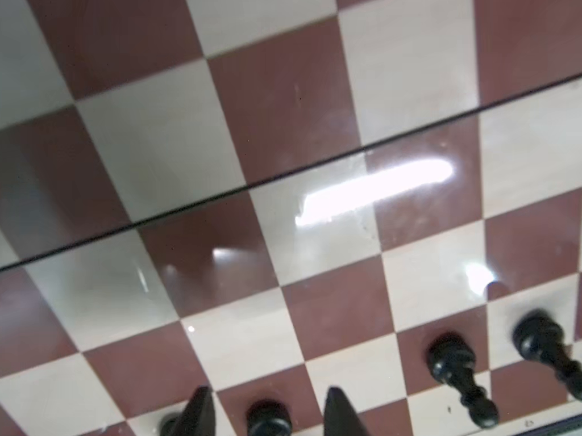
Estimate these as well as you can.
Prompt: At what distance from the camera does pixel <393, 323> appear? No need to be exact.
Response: 129 mm.

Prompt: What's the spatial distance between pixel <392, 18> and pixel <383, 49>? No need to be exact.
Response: 6 mm.

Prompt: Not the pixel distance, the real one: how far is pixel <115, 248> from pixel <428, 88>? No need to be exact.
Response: 89 mm.

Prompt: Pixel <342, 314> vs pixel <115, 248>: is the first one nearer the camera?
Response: No.

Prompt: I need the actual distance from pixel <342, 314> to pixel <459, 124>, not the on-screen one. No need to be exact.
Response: 62 mm.

